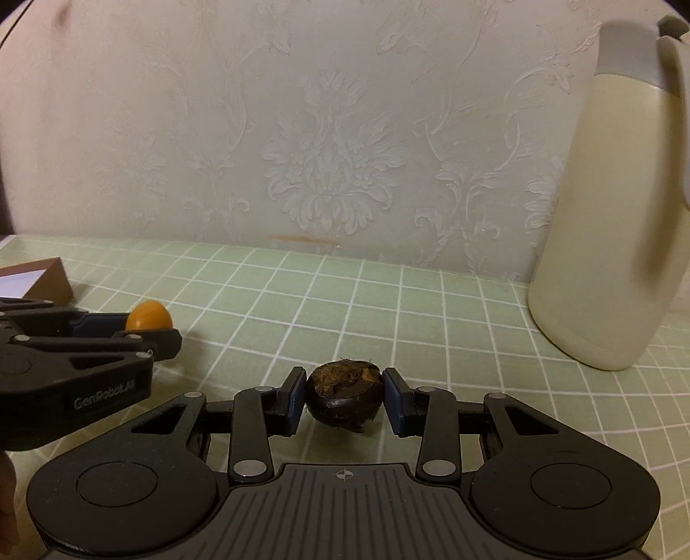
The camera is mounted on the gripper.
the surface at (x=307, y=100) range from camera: 261 millimeters
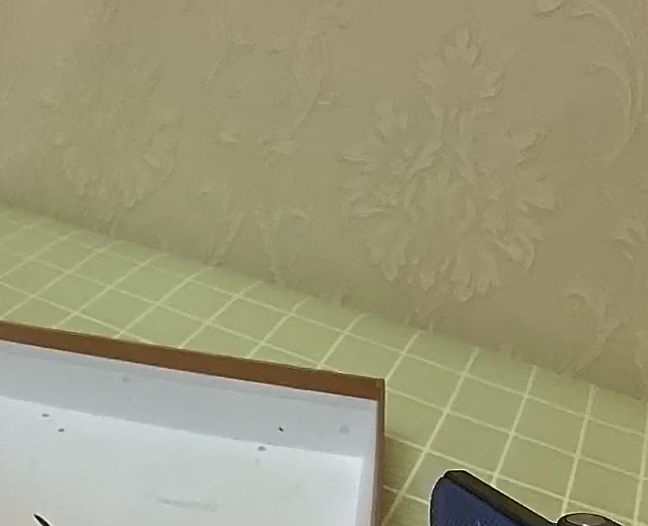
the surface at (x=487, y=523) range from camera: 113 millimeters
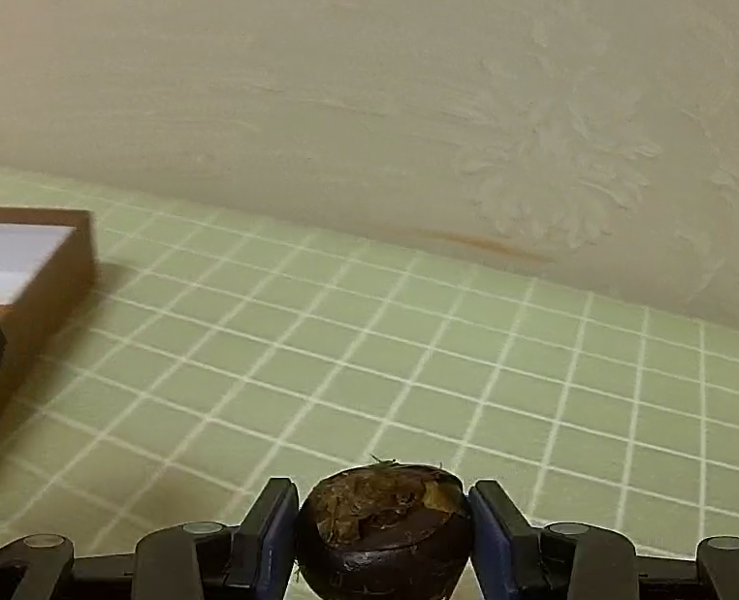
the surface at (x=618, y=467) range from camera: 315 millimeters
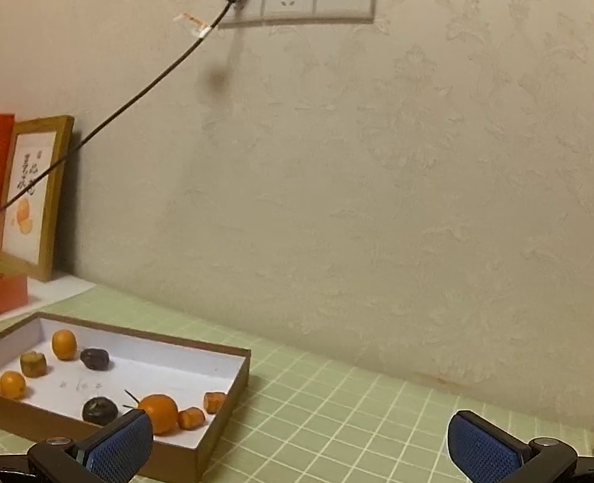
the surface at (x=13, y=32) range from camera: 962 millimeters
